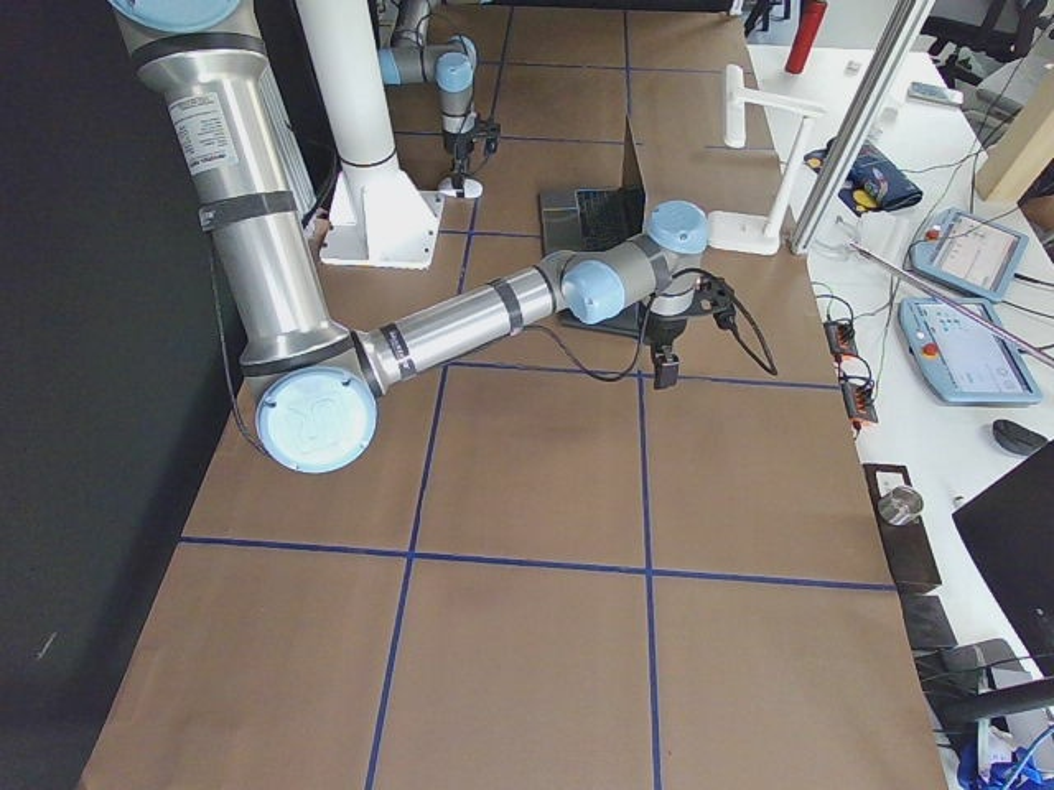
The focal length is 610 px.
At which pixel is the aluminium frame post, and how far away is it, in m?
(893, 56), 1.055 m
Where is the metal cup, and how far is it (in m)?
(903, 504), 1.088 m
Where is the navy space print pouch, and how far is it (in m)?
(870, 185), 1.737 m
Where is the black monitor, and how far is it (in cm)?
(1007, 530), 90.4 cm
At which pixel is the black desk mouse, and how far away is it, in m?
(1010, 435), 1.248 m
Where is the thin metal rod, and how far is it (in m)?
(919, 280), 1.515 m
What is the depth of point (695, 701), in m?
0.896
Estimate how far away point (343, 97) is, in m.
1.153
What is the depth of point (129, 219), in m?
0.963
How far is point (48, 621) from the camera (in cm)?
88.0
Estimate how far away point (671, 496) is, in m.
1.086
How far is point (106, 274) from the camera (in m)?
0.918
